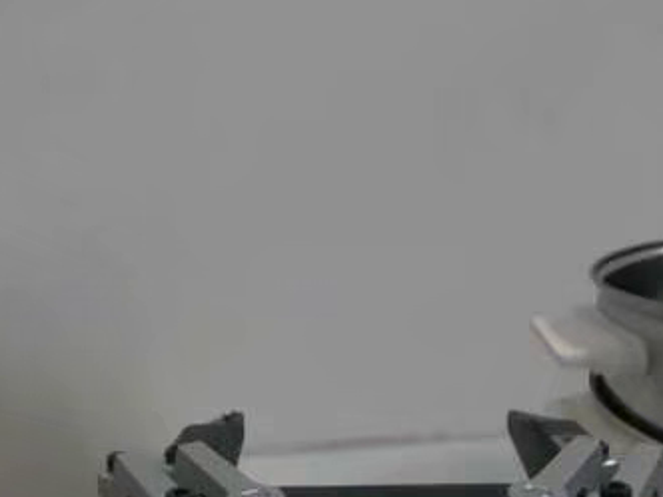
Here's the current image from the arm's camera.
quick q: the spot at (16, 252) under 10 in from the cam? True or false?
False
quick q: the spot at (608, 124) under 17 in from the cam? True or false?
False
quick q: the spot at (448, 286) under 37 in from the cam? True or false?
True
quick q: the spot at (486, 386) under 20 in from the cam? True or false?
False
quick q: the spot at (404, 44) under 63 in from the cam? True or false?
True
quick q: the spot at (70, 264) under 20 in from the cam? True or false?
False
